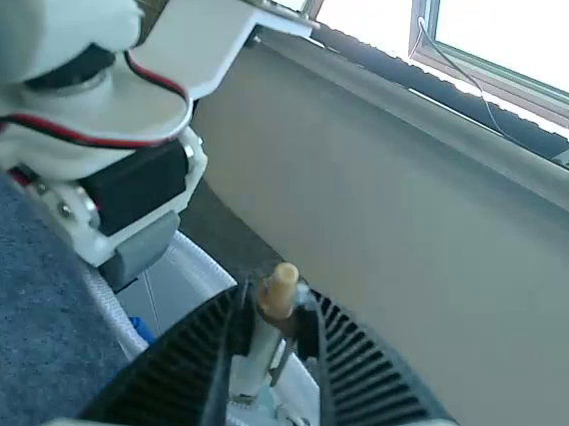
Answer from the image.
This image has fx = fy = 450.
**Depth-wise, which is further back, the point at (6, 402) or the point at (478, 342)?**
the point at (478, 342)

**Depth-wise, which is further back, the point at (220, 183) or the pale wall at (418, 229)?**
the point at (220, 183)

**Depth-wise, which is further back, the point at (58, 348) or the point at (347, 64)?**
the point at (347, 64)

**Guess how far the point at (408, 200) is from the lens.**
about 48.4 cm

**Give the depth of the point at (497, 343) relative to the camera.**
about 43.0 cm

